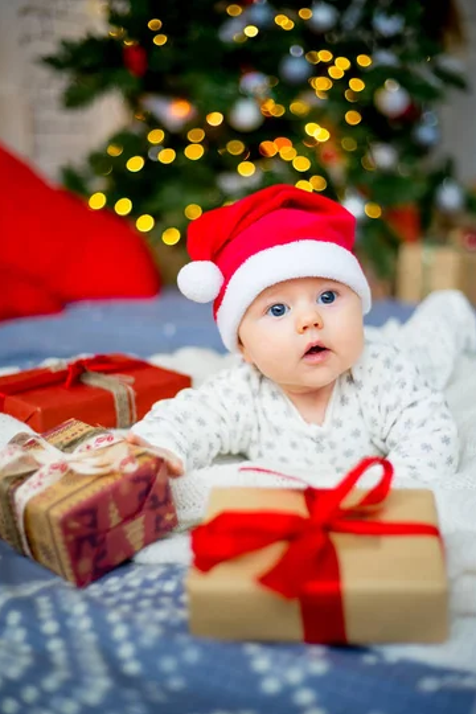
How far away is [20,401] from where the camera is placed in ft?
3.63

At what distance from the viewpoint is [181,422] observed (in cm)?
99

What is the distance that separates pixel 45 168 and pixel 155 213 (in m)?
0.74

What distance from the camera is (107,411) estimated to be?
1.15 m

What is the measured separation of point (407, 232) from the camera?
2.91 meters

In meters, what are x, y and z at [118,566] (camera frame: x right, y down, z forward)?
(-0.13, 0.22, 0.80)

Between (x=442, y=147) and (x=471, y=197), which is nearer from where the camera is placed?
(x=471, y=197)

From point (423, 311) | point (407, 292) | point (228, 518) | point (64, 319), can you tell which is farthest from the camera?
point (407, 292)

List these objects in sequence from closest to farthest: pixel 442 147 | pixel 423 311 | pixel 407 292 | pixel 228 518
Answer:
pixel 228 518, pixel 423 311, pixel 407 292, pixel 442 147

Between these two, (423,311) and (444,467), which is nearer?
(444,467)

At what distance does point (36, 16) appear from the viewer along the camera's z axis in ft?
9.21

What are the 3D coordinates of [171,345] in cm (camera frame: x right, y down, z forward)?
(-15, -3, 172)

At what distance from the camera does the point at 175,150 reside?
2.49 m

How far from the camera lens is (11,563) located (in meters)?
0.80

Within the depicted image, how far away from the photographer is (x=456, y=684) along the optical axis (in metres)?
0.61

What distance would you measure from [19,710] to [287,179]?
1.84 m

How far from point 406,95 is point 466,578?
6.42ft

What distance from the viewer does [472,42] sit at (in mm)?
3453

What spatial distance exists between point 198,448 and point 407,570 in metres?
0.42

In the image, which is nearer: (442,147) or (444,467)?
(444,467)

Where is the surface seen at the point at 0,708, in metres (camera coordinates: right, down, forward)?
(-0.22, 0.32, 0.69)

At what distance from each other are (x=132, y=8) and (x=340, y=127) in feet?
2.40

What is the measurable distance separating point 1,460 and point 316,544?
362 millimetres
